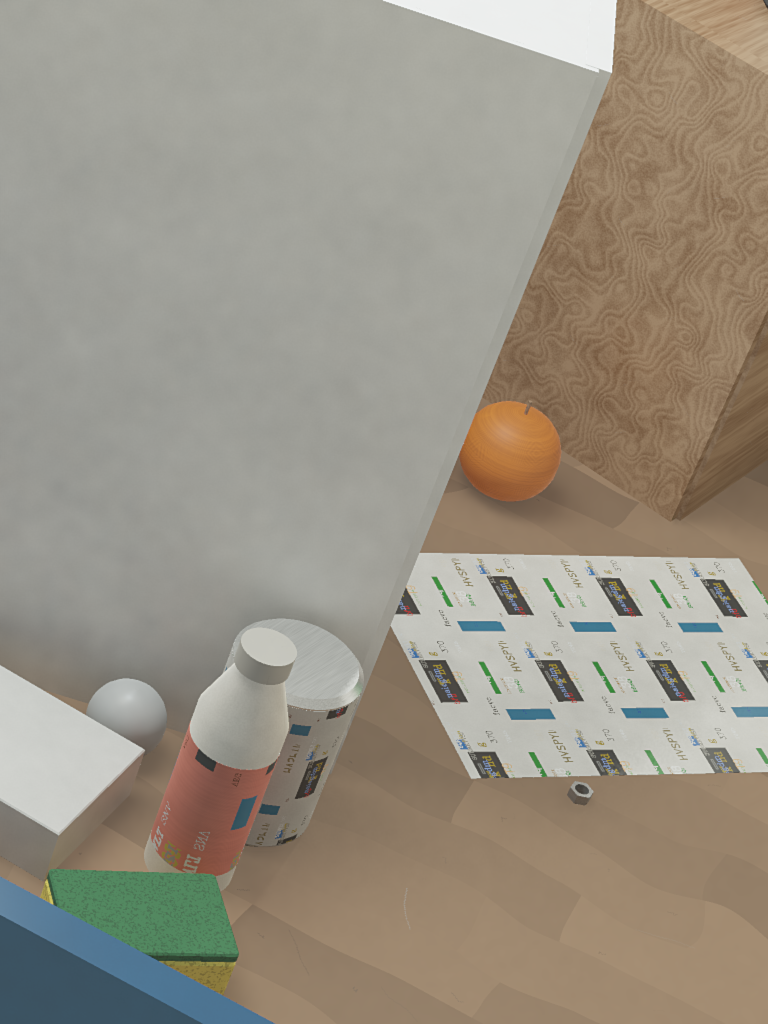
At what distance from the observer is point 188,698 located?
5.438ft

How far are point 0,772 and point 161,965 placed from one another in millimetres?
350

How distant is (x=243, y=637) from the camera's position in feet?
4.917

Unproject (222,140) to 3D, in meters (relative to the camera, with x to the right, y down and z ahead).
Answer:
(-0.081, -0.186, 1.461)

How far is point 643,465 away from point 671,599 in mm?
117

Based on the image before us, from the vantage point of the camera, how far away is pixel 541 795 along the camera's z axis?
5.668 feet

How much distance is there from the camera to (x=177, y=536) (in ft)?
5.238

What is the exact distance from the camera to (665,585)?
1.948m

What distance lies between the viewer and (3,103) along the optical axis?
1.461 metres

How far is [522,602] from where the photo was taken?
1880 millimetres

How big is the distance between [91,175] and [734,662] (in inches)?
24.64

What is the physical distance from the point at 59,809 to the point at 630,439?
620mm

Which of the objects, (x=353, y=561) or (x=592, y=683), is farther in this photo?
(x=592, y=683)

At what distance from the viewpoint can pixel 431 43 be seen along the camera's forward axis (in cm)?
142.1

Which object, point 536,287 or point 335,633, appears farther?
point 536,287

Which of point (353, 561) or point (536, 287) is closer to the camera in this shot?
point (353, 561)

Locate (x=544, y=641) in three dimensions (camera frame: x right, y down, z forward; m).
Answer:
(0.102, 0.082, 1.853)

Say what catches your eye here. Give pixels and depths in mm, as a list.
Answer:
- ball [130,712]: 1608 mm
- nut [580,793]: 1740 mm
